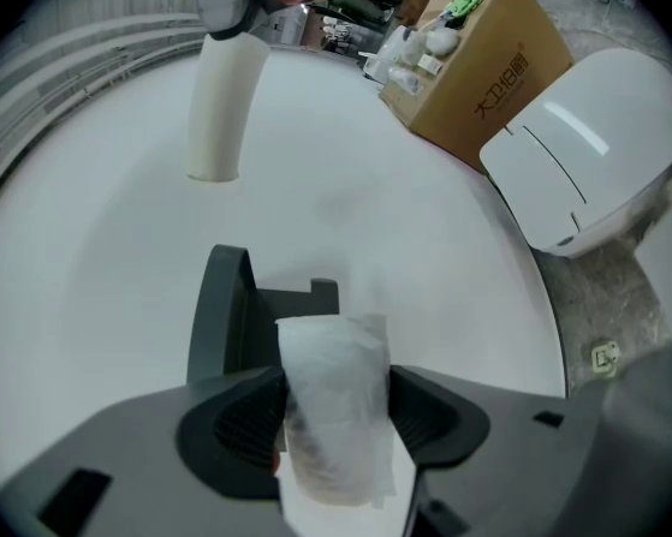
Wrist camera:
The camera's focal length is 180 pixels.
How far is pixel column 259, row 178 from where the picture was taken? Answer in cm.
Somewhere near 26.3 centimetres.
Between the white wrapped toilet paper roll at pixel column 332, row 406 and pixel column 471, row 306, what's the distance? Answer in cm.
31.1 centimetres or so.
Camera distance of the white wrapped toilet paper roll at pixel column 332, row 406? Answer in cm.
Its depth is about 6.9 centimetres.
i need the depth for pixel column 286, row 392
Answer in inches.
The camera is 3.0 inches from pixel column 286, row 392.
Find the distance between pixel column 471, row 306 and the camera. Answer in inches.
It's 10.5 inches away.
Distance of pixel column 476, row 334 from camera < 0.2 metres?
no
